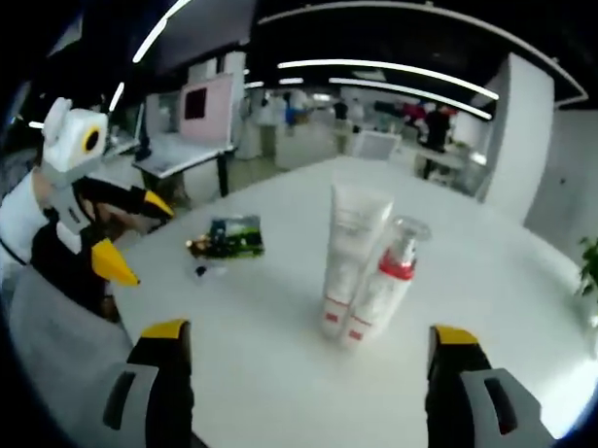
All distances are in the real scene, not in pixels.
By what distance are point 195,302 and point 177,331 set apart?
229mm

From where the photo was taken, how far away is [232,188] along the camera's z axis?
7.757 feet

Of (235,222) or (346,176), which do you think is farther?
(346,176)

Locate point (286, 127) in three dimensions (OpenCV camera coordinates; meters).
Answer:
(-0.189, -1.357, 2.690)

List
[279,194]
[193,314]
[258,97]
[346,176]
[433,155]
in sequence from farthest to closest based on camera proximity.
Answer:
1. [258,97]
2. [433,155]
3. [346,176]
4. [279,194]
5. [193,314]

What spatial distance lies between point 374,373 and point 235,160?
3.65 meters

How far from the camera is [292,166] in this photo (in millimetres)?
2930

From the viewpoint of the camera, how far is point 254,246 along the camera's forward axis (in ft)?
1.28

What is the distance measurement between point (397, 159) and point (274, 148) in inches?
75.86

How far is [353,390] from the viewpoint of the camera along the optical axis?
17.3 centimetres

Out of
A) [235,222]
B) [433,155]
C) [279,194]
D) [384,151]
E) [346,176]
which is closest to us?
[235,222]

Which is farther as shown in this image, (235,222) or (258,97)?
(258,97)

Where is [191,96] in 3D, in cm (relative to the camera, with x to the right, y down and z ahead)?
(-40.8, -47.7, 58.7)

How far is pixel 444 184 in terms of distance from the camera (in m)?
1.88

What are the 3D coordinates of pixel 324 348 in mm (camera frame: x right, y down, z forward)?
(30, 156, 225)

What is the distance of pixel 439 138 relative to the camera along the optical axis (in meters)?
2.98

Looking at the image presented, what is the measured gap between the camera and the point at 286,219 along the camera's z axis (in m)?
0.49

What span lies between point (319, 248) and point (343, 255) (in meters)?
0.20

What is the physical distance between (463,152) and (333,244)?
3813 mm

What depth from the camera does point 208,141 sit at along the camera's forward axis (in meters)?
0.61

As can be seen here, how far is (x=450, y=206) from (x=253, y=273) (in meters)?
0.76

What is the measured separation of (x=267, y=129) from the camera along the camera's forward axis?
3.11 meters

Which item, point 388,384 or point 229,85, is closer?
point 388,384
